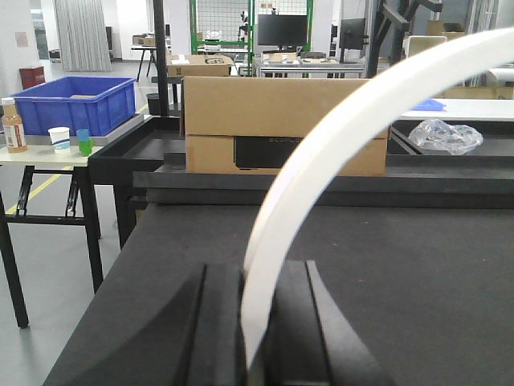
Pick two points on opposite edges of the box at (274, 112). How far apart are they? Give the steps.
True size ≈ 21.7 cm
Edges: (274, 78), (274, 173)
Size in the image = 173 − 78 = 95 px
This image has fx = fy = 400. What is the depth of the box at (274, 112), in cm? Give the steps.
Distance = focal length × true size / size in the image = 400 × 21.7 / 95 = 91.4 cm
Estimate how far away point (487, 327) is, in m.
0.577
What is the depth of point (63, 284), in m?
1.886
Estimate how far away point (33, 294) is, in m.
1.821
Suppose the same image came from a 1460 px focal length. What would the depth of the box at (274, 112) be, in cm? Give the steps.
Distance = focal length × true size / size in the image = 1460 × 21.7 / 95 = 333.5 cm
